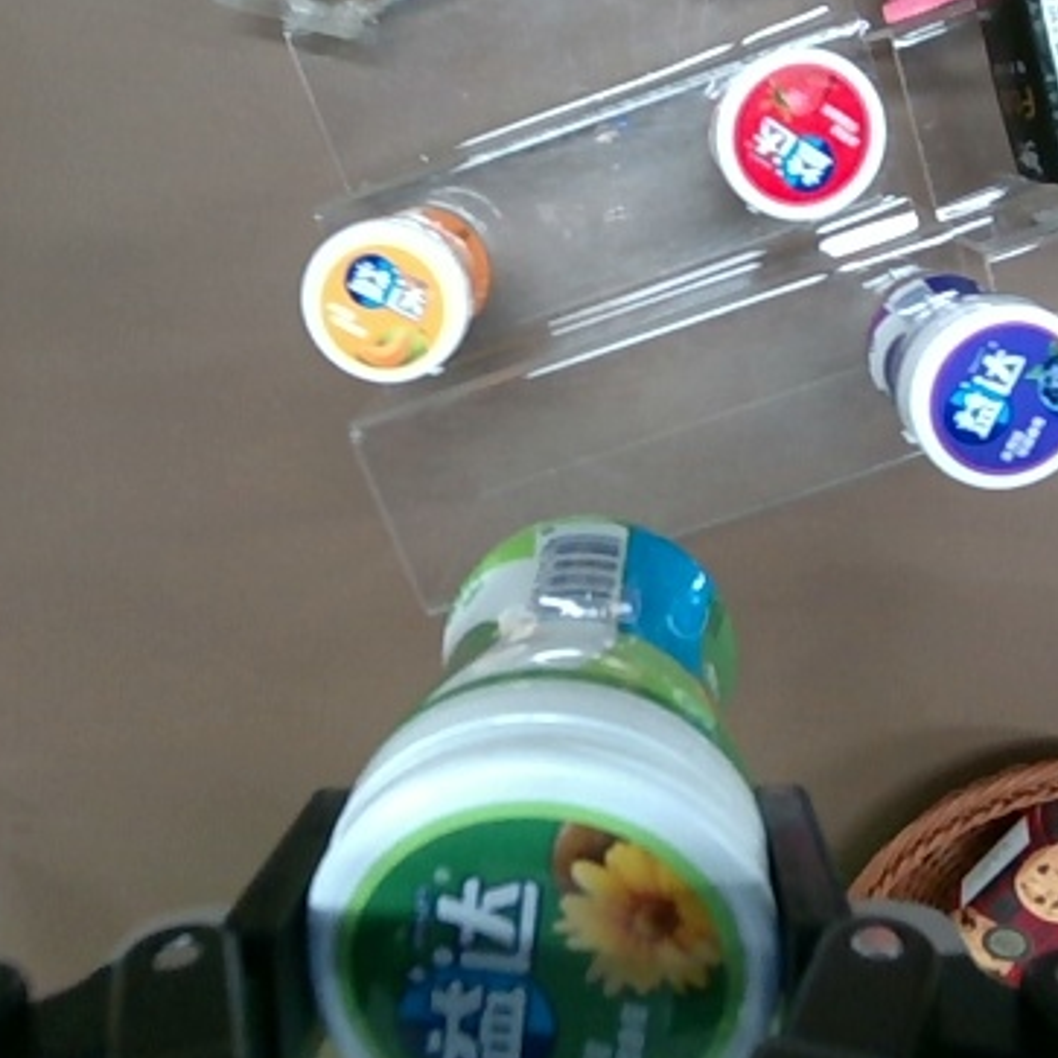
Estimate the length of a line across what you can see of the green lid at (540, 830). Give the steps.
Actual span: about 4.8 cm
Endpoints: (333, 830), (765, 830)
Apparent span = 765 - 333 = 432 px
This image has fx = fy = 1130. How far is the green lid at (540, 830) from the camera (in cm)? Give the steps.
Depth = focal length * actual span / apparent span = 1130 * 4.8 / 432 = 12.6 cm
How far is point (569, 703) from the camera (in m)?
0.130
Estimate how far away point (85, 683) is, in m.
0.604
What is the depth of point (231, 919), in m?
0.113
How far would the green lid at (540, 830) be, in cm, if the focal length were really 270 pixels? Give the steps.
Depth = focal length * actual span / apparent span = 270 * 4.8 / 432 = 3.0 cm
